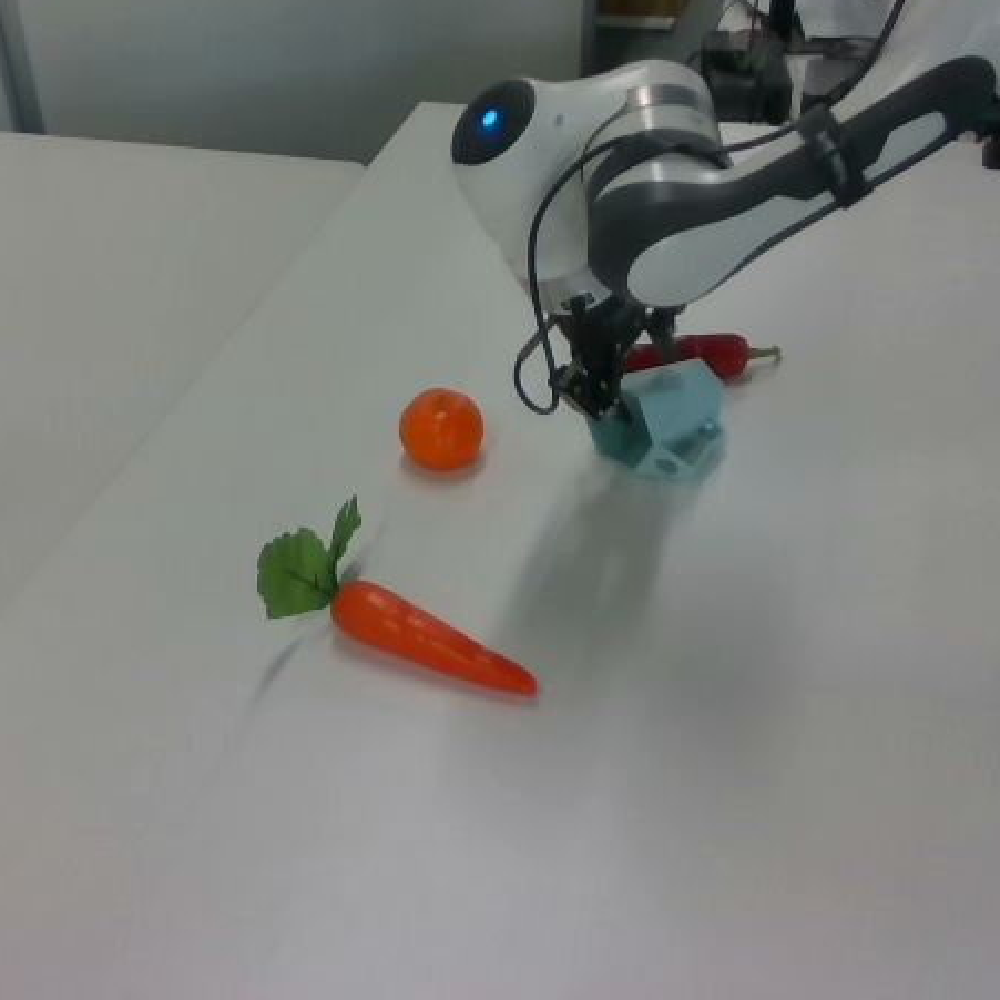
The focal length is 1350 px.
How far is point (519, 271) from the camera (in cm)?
101.5
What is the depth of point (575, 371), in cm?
110.0
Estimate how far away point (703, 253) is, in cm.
85.8
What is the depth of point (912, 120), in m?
0.81
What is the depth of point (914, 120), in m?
0.81
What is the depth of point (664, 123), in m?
0.89
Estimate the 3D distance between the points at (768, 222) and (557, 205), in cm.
15.0
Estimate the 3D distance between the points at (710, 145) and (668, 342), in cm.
29.3
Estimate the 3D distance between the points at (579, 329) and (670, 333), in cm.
13.0
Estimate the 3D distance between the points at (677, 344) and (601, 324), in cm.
15.1
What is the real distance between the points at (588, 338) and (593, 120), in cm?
20.8
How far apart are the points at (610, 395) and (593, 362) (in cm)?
4.7
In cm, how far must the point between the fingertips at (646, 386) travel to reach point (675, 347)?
4.3
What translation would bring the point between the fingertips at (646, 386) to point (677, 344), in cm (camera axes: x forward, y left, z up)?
-0.9, -2.5, 3.6
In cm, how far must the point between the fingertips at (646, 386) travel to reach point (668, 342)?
4.7
